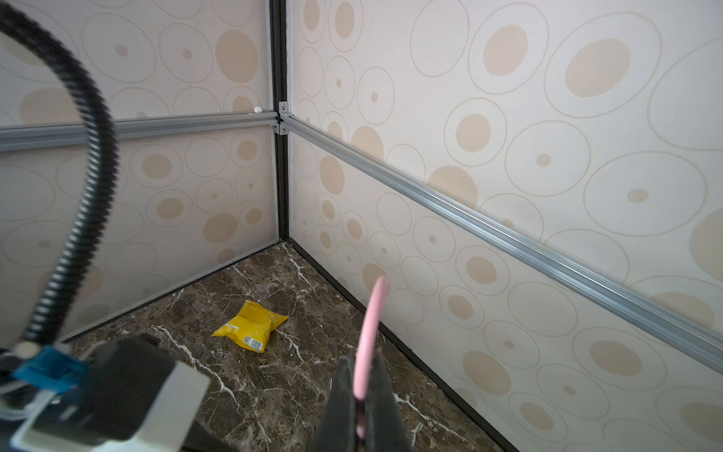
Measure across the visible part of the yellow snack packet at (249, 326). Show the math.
Actual size ≈ 10.9 cm
Endpoints: (241, 346), (259, 304)
Apparent size = √((259 - 241)² + (346 - 304)²) = 46 px
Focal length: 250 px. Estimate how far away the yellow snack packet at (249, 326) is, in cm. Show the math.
Depth = focal length · actual size / apparent size = 250 · 10.9 / 46 = 59.2 cm
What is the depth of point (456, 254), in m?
0.535
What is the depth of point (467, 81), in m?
0.412
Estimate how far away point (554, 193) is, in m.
0.383
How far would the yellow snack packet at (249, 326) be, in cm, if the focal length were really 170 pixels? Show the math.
Depth = focal length · actual size / apparent size = 170 · 10.9 / 46 = 40.3 cm
